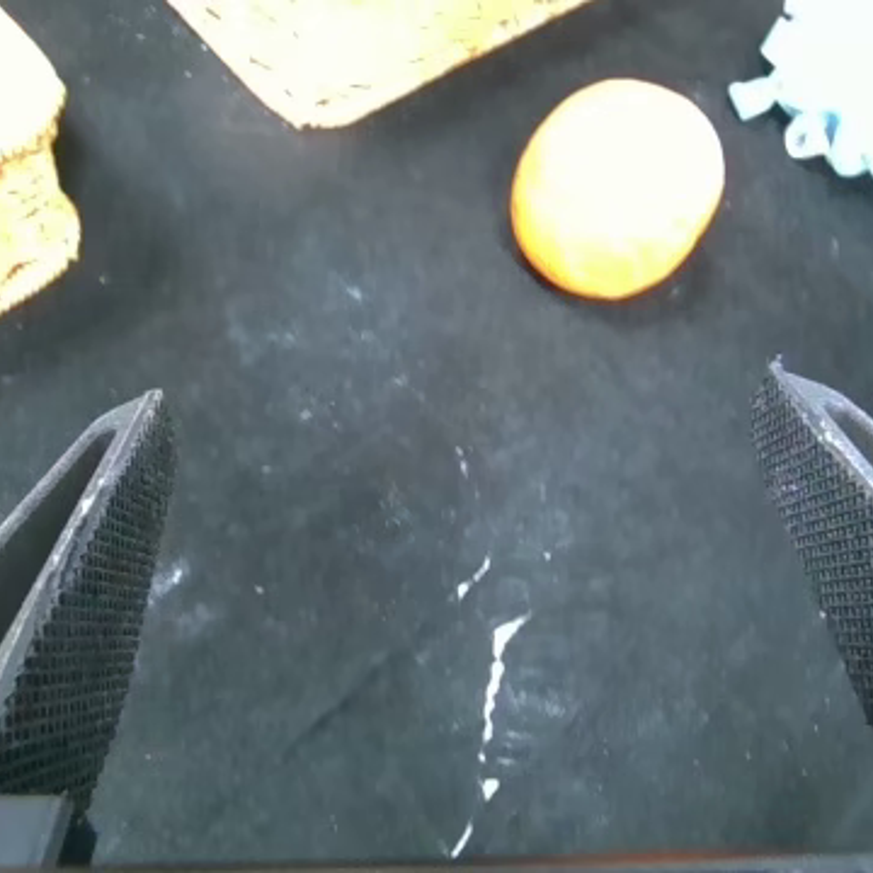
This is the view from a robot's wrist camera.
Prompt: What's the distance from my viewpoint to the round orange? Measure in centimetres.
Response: 26.6

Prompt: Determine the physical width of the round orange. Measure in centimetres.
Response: 7.0

